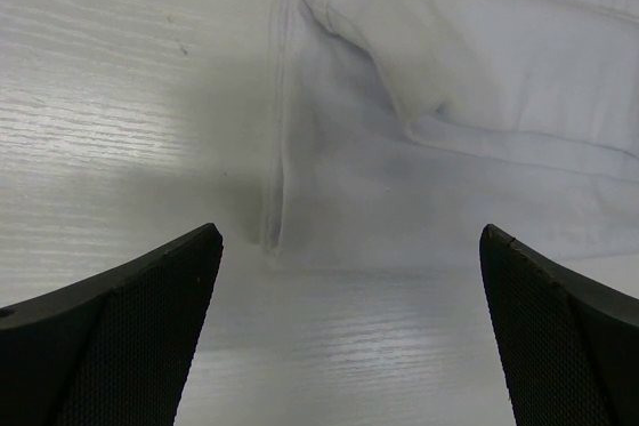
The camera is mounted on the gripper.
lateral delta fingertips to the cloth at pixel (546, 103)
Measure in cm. Right: 10.0 cm
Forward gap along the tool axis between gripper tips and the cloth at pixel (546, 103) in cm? Approximately 9.9 cm
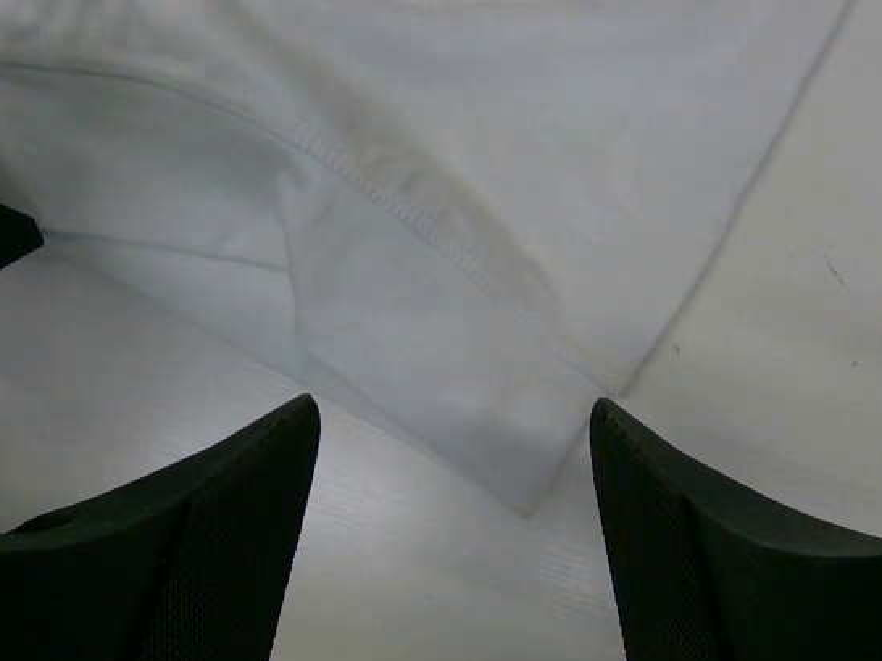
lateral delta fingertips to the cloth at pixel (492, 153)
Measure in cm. Right: 1.1 cm
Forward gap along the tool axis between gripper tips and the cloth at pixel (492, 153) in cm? Approximately 14.6 cm
